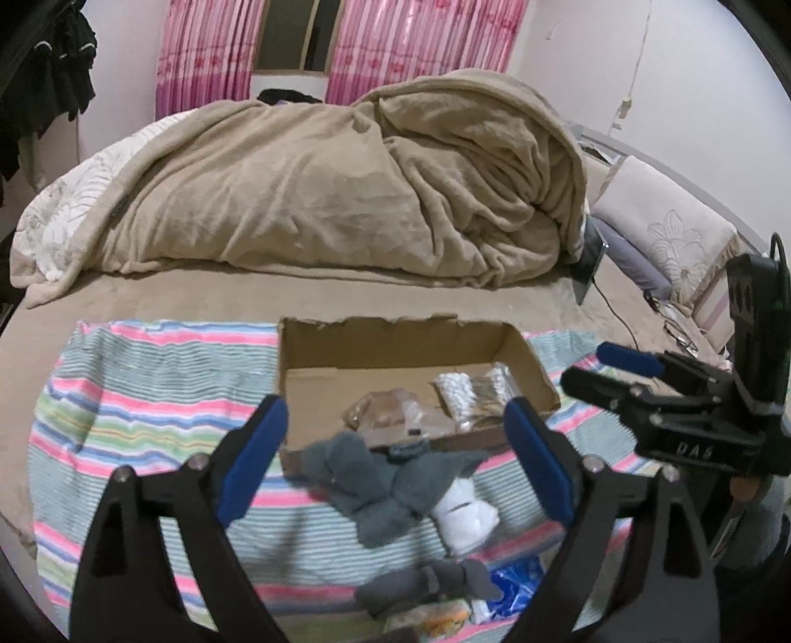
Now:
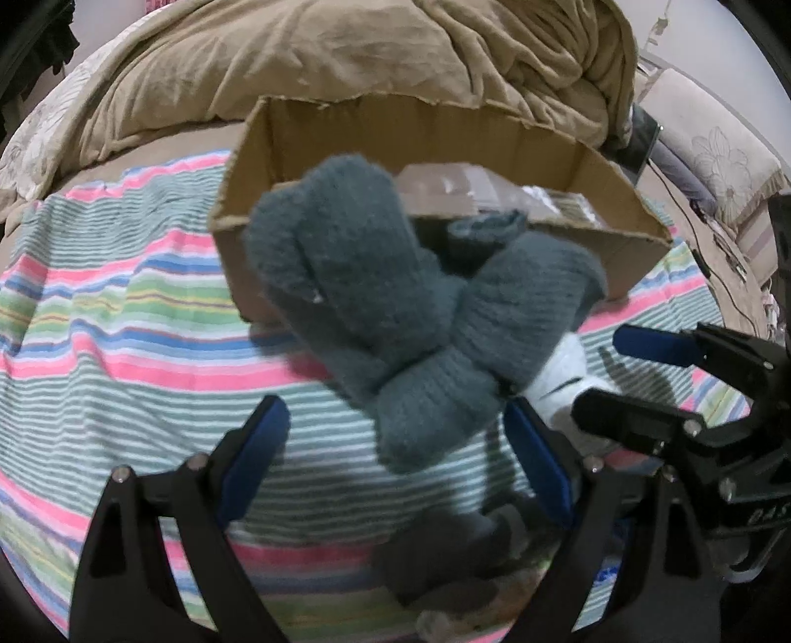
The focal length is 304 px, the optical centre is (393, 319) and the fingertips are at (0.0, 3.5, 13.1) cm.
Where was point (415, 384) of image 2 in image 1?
[374, 511]
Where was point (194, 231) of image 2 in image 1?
[236, 401]
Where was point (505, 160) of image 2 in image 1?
[444, 348]
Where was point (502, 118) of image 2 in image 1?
[444, 322]
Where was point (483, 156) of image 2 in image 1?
[427, 349]
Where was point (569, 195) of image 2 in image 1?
[492, 366]
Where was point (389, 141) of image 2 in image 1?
[363, 346]
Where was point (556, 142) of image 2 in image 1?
[486, 328]
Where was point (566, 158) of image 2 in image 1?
[495, 337]
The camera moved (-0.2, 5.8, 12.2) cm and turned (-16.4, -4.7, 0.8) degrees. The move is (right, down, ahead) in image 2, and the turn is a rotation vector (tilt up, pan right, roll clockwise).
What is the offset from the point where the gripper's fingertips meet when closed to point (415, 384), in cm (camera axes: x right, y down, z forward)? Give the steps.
Match in image 1: (374, 511)
Lens distortion: too large to triangulate
Depth by eye ≈ 9.0 cm
Right of the camera = (x − centre x) × depth / focal length = (415 − 393) × 9.0 / 304 = 0.7 cm
Down from the camera = (y − centre y) × depth / focal length = (384 − 319) × 9.0 / 304 = 1.9 cm
From the fingertips = (right, down, depth) − fingertips = (0.7, 1.9, 9.0) − (0.0, 3.5, 13.1) = (0.7, -1.6, -4.1) cm
Between the fingers? no
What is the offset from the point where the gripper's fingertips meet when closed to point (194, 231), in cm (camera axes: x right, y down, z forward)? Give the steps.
Match in image 1: (236, 401)
Lens distortion: too large to triangulate
Depth by eye ≈ 15.4 cm
Right of the camera ≈ -12.5 cm
Down from the camera ≈ -5.5 cm
From the fingertips = (right, down, depth) − fingertips = (-12.5, -5.5, 15.4) − (0.0, 3.5, 13.1) = (-12.5, -9.0, 2.3) cm
Between the fingers? no
